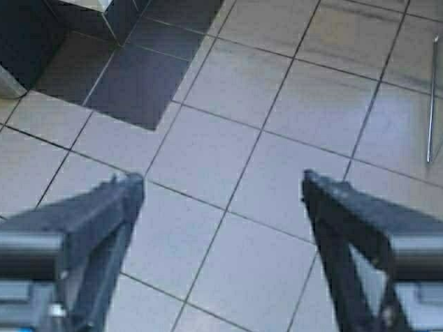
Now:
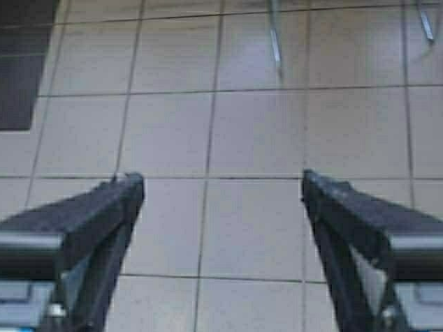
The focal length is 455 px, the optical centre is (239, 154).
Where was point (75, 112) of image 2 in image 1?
[202, 130]
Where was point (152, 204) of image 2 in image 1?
[253, 252]
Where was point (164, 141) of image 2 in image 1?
[283, 192]
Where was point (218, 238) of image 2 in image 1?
[310, 313]
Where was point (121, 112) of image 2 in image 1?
[248, 146]
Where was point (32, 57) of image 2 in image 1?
[176, 60]
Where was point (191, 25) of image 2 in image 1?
[344, 81]
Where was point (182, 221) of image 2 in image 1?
[277, 281]
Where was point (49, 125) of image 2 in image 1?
[173, 134]
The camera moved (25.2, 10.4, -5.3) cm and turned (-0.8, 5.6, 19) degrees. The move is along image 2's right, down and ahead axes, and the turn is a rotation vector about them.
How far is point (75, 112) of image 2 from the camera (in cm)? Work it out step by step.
Same point in image 1: (202, 130)
Lens distortion: small
With the camera's turn undone = (202, 130) rotated by (0.8, -5.6, -19) degrees = (151, 144)
Disparity in x = 151 − 75 = 76 px
Pixels from centre = 151 − 239 = -88 px
Depth = (focal length × move right − pixels from centre × move ahead) / disparity = (455 × 25.2 − (-88) × (-5.3)) / 76 = (11466 − 466.4) / 76 = 10999.6 / 76 = 144.7 cm
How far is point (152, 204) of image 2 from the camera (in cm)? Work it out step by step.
Same point in image 1: (253, 252)
Lens distortion: small
With the camera's turn undone = (253, 252) rotated by (0.8, -5.6, -19) degrees = (239, 243)
Disparity in x = 239 − 152 = 87 px
Pixels from centre = 239 − 239 = 0 px
Depth = (focal length × move right − pixels from centre × move ahead) / disparity = (455 × 25.2 − 0 × (-5.3)) / 87 = (11466 − 0) / 87 = 11466 / 87 = 131.8 cm
